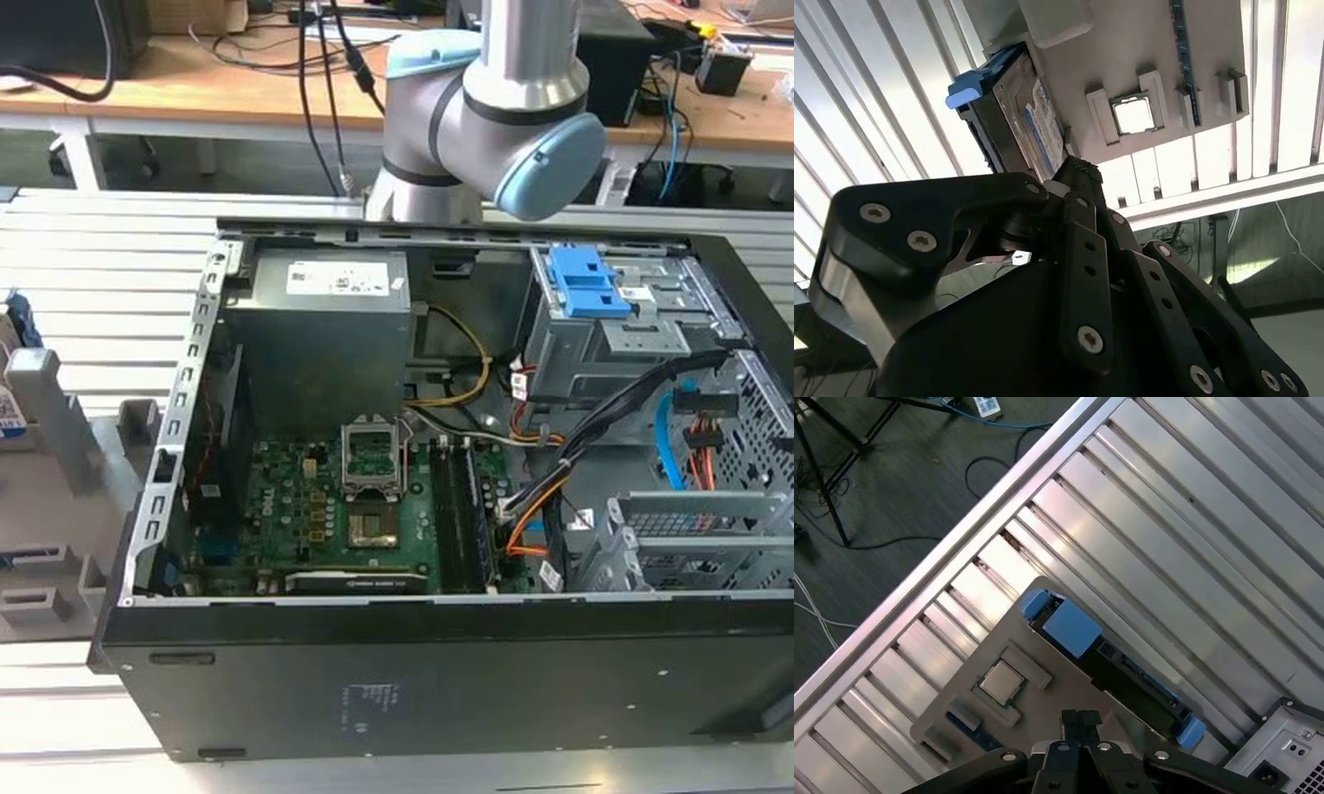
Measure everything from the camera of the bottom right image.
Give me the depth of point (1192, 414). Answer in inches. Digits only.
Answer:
13.6
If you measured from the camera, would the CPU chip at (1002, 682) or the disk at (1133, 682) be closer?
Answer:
disk
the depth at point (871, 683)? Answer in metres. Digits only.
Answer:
0.333
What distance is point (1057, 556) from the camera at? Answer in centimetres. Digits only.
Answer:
34.0
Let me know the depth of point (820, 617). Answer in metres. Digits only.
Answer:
1.167
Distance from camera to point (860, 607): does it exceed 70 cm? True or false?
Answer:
True
